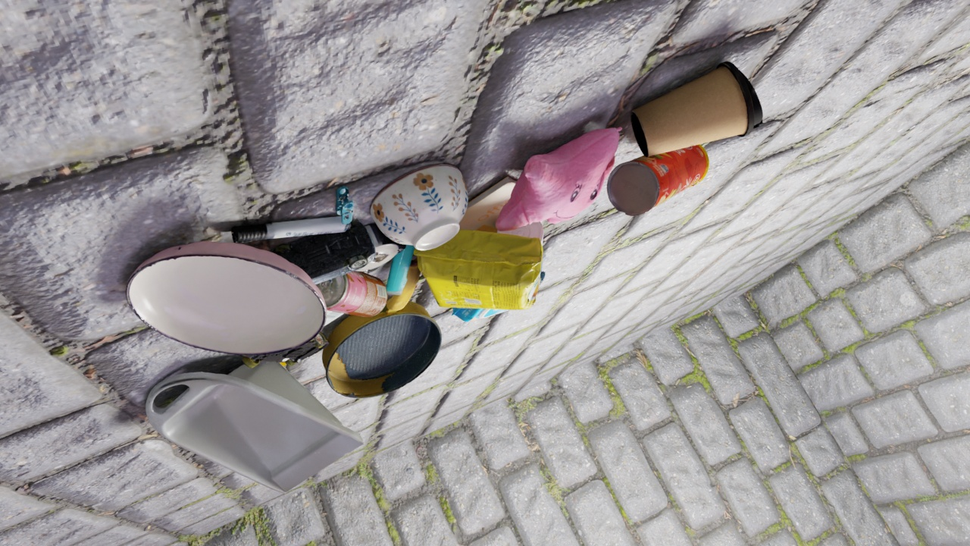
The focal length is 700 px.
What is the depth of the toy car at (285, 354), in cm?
99.8
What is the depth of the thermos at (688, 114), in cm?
84.5
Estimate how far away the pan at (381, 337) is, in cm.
106.5
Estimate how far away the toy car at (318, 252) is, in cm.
77.2
